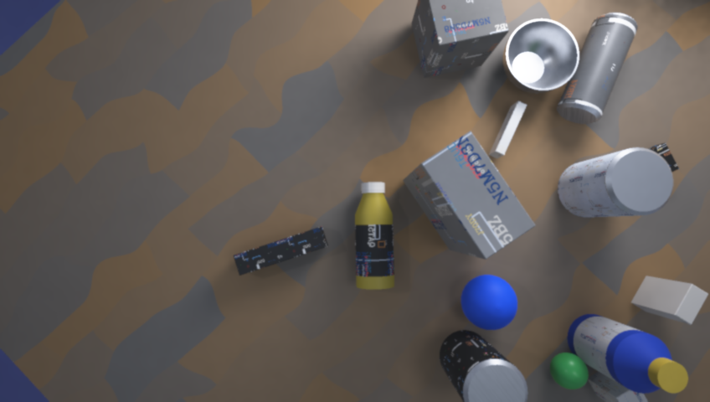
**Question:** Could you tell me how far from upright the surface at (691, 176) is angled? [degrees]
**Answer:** 90

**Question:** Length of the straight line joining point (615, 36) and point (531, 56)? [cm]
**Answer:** 9.7

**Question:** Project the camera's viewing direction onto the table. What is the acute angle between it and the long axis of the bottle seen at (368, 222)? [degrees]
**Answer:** 3

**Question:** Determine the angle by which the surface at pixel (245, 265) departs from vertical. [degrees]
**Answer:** 90

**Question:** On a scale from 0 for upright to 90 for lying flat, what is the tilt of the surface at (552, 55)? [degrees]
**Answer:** 46

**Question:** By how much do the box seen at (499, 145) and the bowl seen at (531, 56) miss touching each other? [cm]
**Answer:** 1.5

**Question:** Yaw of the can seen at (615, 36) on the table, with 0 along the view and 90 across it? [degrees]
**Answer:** 22

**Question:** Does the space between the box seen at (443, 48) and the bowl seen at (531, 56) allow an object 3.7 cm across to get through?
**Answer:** nope

